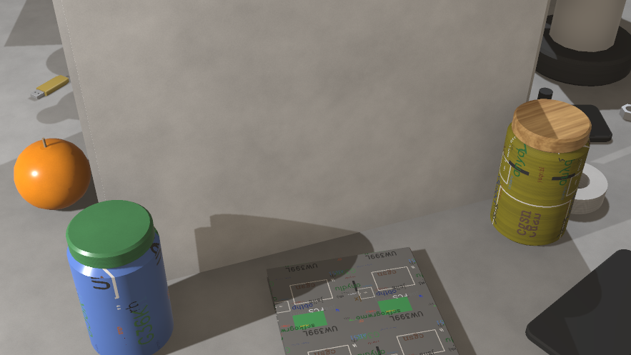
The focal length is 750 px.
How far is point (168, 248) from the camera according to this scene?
65.9cm

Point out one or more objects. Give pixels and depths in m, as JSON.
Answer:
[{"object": "USB stick", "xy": [50, 86], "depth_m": 0.926}, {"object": "nut", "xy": [628, 112], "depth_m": 0.884}, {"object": "jar", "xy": [120, 279], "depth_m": 0.547}]

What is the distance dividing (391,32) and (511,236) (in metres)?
0.24

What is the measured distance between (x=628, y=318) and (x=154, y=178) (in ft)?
1.36

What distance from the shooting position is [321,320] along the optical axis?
63.2cm

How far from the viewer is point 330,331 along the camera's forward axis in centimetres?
62.3

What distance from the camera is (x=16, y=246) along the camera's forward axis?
71.6 centimetres

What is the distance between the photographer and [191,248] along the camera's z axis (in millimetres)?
669

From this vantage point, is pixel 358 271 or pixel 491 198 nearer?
pixel 358 271

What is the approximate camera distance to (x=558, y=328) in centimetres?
63.0

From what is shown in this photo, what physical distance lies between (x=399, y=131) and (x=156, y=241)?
238 millimetres

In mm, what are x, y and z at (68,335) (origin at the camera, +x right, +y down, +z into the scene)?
(-208, 133, 632)

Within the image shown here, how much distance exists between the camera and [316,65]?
0.60 meters

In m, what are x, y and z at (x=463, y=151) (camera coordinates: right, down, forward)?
(0.142, -0.025, 0.719)

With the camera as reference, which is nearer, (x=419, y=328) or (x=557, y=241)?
(x=419, y=328)

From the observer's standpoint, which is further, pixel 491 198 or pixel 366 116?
pixel 491 198

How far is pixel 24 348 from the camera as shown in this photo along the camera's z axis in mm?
621

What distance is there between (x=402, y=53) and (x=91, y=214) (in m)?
0.28
